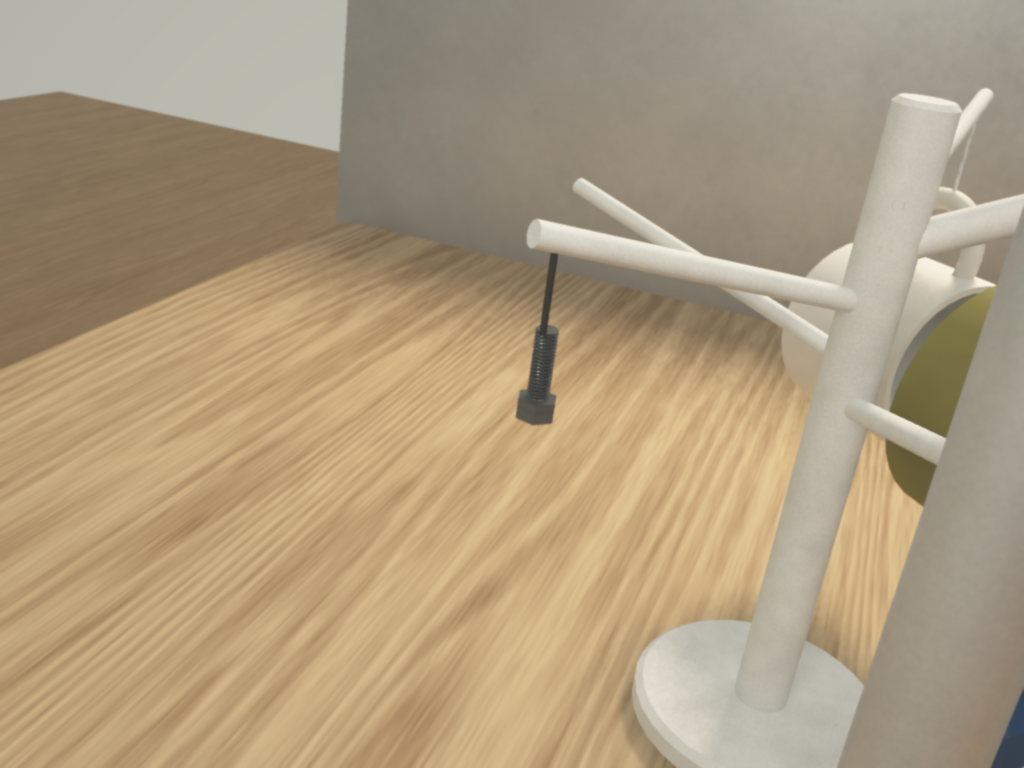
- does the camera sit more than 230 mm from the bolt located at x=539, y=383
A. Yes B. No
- A.
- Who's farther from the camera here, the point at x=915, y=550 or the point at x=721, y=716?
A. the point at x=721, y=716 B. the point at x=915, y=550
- A.
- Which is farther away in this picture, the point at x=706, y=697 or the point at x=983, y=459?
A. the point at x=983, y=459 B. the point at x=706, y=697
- B.
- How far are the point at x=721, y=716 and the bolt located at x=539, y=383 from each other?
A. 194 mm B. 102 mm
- A.
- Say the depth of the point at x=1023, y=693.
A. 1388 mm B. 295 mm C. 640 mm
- B.
